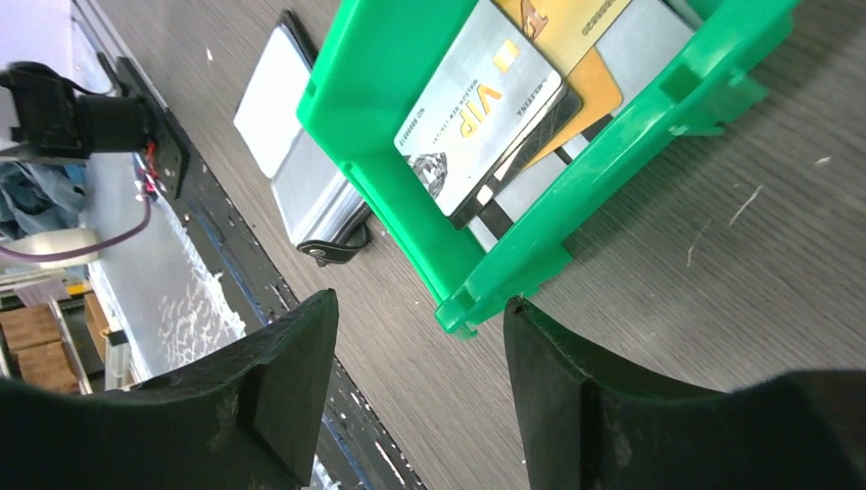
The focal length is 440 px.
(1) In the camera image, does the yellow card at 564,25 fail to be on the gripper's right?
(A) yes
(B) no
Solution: B
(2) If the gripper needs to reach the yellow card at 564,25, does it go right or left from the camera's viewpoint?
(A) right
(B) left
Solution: A
